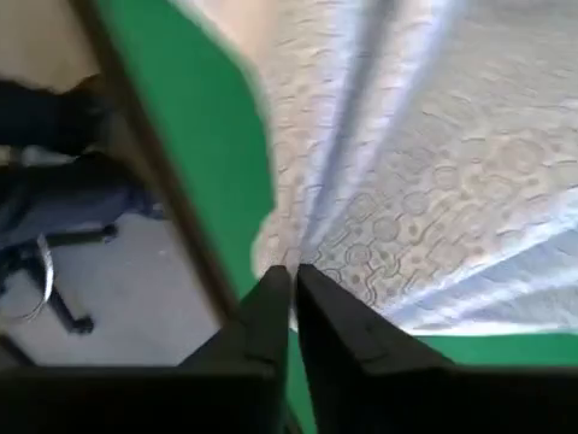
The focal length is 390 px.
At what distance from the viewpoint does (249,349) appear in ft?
0.198

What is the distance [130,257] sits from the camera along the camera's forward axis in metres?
1.156

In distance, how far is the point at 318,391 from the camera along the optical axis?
0.270 feet

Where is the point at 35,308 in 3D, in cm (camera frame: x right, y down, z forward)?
(-88.9, 31.9, 129.4)

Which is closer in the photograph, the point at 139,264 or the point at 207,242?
the point at 207,242

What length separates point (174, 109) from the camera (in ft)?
0.591

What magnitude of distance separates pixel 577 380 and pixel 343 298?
0.155ft

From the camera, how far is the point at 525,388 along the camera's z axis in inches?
1.42

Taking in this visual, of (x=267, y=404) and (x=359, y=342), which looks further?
(x=359, y=342)

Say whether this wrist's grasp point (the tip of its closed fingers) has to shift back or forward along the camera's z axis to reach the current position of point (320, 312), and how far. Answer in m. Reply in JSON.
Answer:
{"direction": "back", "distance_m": 0.032}

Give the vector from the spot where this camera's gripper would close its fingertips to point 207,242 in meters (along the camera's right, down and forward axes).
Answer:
(-0.044, -0.006, 0.087)

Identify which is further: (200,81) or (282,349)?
(200,81)

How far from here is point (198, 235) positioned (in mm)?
197

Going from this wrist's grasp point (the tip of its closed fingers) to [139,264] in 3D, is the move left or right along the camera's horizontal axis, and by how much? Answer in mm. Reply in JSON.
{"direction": "left", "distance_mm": 460}

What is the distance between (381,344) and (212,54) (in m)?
0.149

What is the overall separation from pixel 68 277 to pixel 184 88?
128.3 centimetres

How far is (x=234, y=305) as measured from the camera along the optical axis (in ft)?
0.665

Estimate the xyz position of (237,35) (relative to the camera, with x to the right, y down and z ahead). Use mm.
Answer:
(-21, -74, 158)

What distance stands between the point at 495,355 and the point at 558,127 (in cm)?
10.3

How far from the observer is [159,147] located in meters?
0.187

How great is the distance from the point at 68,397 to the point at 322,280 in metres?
0.064

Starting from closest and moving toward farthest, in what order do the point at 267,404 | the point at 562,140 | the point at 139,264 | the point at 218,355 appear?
1. the point at 267,404
2. the point at 218,355
3. the point at 562,140
4. the point at 139,264

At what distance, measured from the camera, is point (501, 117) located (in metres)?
0.158

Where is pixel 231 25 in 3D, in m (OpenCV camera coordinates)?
(-0.024, -0.078, 0.158)

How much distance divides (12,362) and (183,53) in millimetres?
1650

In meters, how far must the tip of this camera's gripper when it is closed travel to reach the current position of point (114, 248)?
1.183

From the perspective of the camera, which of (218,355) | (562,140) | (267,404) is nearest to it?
(267,404)
